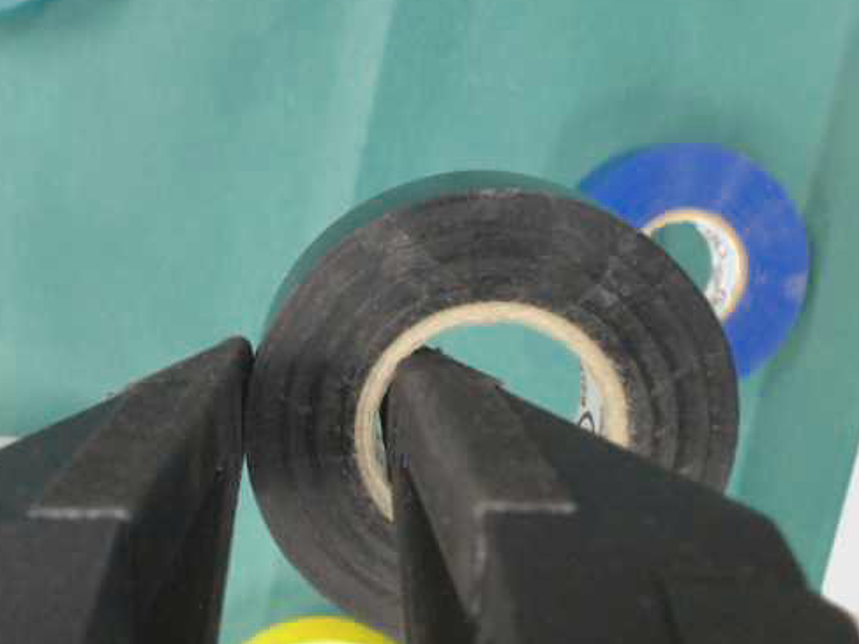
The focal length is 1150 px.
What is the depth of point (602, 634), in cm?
7.8
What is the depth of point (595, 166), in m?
0.340
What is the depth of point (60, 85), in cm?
32.3
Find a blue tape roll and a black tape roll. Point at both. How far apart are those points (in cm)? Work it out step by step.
Blue tape roll: pixel (711, 187), depth ≈ 32.7 cm
Black tape roll: pixel (461, 249), depth ≈ 14.4 cm
Offset in the image plane ≈ 9.9 cm
Depth offset = 32.7 − 14.4 = 18.3 cm
Total distance = √(offset in the image plane² + depth offset²) = √(9.9² + 18.3²) = 20.8 cm
